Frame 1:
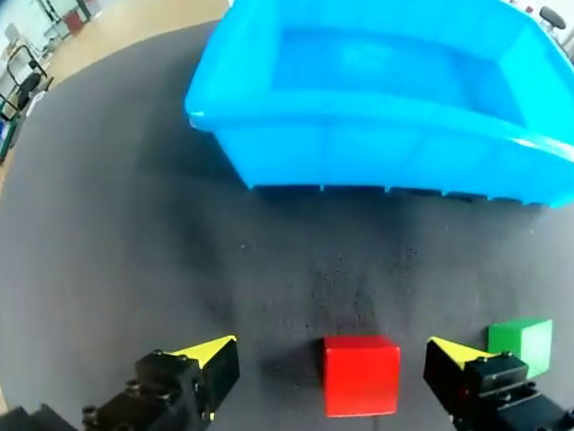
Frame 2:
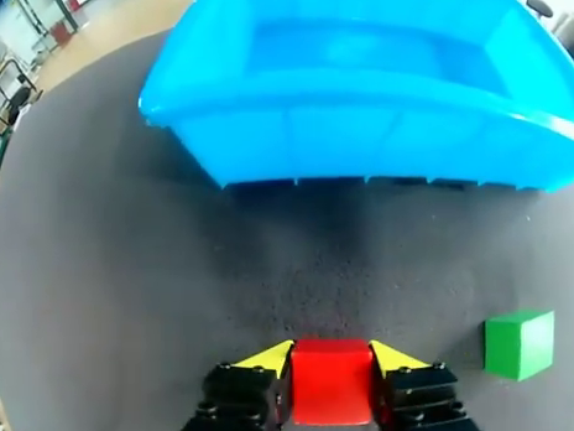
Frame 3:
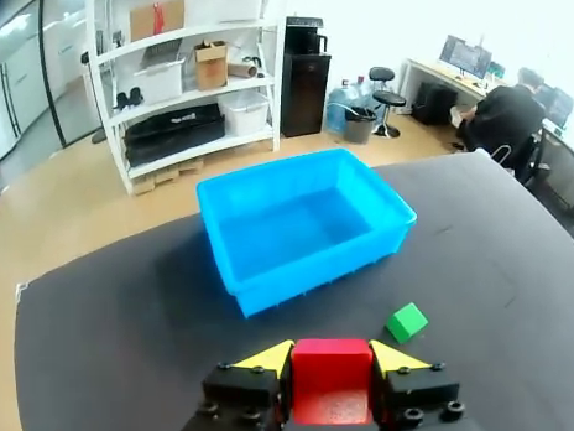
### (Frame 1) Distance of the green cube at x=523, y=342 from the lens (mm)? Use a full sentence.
The green cube at x=523, y=342 lies at roughly 73 mm from the camera.

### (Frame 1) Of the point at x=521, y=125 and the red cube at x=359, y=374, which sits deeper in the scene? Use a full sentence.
For the point at x=521, y=125 versus the red cube at x=359, y=374, the deeper object is the point at x=521, y=125.

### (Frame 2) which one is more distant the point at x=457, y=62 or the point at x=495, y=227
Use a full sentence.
In terms of distance to the camera, between the point at x=457, y=62 and the point at x=495, y=227 the larger belongs to the point at x=457, y=62.

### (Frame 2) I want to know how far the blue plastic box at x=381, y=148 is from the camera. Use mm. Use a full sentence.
The distance from the camera to the blue plastic box at x=381, y=148 is 93 mm.

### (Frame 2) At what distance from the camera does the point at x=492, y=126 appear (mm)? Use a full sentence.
The camera is separated from the point at x=492, y=126 by 66 mm.

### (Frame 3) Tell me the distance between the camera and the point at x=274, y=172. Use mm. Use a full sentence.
Along the camera's viewing axis, the point at x=274, y=172 is 356 mm out.

